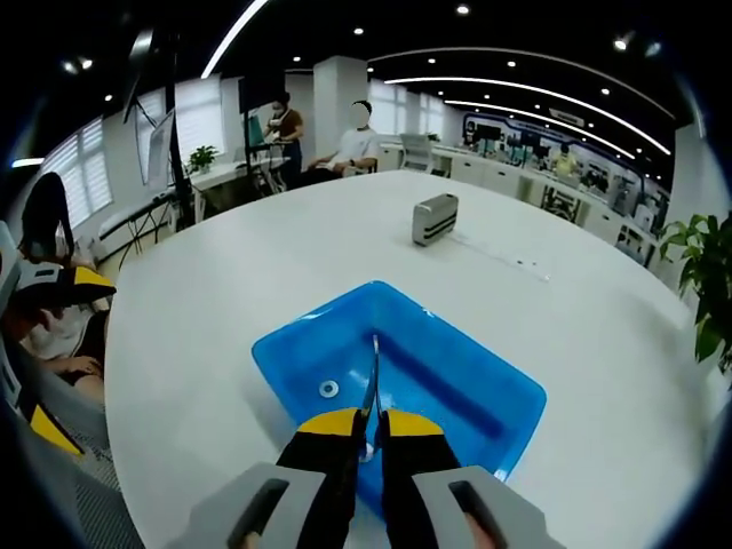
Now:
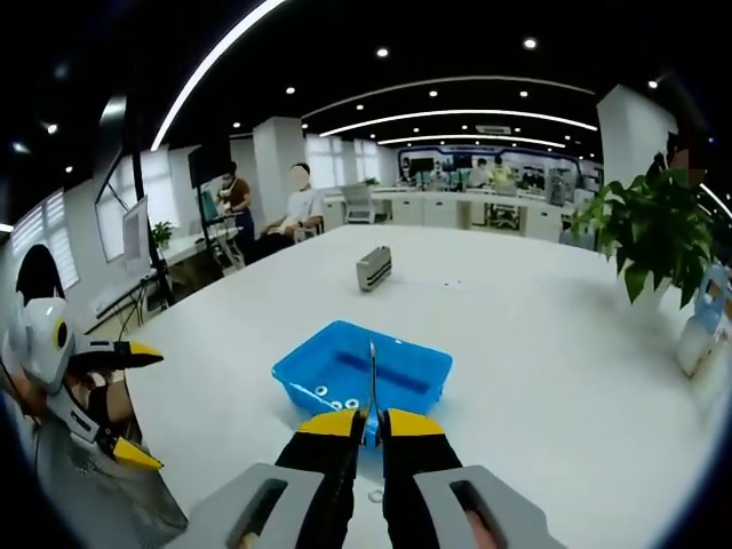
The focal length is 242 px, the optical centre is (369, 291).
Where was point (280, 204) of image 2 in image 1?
[334, 140]
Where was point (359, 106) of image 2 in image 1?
[431, 60]
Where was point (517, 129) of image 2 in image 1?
[590, 125]
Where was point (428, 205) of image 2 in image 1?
[489, 172]
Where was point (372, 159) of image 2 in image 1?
[436, 116]
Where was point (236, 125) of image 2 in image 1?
[296, 59]
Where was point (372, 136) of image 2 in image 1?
[440, 93]
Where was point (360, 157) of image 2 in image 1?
[425, 111]
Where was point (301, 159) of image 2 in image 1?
[363, 98]
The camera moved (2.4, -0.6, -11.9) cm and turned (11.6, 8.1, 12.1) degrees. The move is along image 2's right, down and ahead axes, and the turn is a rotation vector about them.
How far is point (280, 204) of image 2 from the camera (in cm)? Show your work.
Same point in image 1: (334, 140)
Lens distortion: too large to triangulate
Depth by eye ~ 354.7 cm
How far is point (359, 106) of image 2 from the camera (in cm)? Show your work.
Same point in image 1: (431, 60)
Lens distortion: too large to triangulate
Depth by eye ~ 356.1 cm
